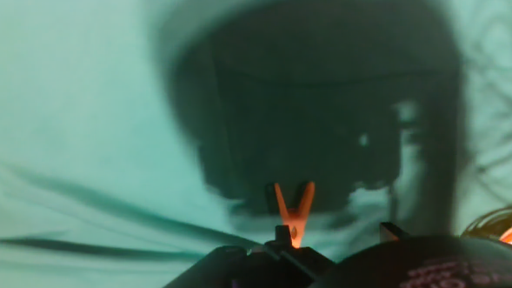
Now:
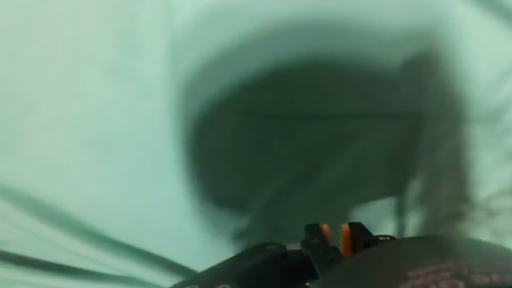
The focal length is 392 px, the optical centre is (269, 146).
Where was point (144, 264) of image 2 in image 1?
[200, 239]
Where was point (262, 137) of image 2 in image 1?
[304, 106]
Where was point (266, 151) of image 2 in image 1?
[308, 119]
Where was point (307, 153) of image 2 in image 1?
[349, 117]
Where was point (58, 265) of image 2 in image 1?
[119, 249]
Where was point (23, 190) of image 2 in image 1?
[76, 181]
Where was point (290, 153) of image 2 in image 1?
[332, 118]
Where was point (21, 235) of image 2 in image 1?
[80, 224]
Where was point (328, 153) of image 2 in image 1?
[370, 114]
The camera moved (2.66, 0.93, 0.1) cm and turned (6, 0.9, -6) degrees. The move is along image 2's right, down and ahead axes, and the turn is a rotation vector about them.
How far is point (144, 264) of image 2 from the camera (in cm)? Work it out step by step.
Same point in image 1: (200, 239)
Lens distortion: small
Without the rotation = (200, 239) rotated by (-6, -0.9, 6) degrees = (180, 275)
Shift in x = 180 − 144 = 36 px
Pixels from centre = 180 − 269 = -89 px
Depth = (focal length × move right − pixels from centre × move ahead) ÷ shift = (392 × 2.66 − (-89) × 0.1) ÷ 36 = (1042.72 − (-8.9)) ÷ 36 = 1051.62 ÷ 36 = 29.2 cm
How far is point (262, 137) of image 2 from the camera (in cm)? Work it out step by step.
Same point in image 1: (304, 106)
Lens distortion: small
Without the rotation = (304, 106) rotated by (-6, -0.9, 6) degrees = (299, 151)
Shift in x = 299 − 262 = 37 px
Pixels from centre = 299 − 269 = 30 px
Depth = (focal length × move right − pixels from centre × move ahead) ÷ shift = (392 × 2.66 − 30 × 0.1) ÷ 37 = (1042.72 − 3) ÷ 37 = 1039.72 ÷ 37 = 28.1 cm
